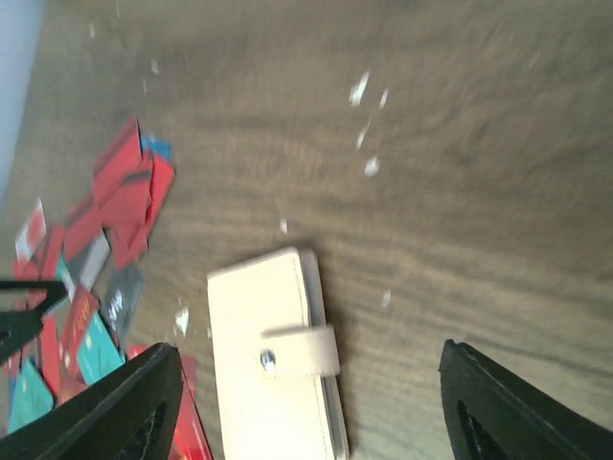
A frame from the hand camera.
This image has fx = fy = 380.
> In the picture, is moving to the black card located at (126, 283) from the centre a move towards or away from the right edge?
Away from.
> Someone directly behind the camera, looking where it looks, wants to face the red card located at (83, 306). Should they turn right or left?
Left.
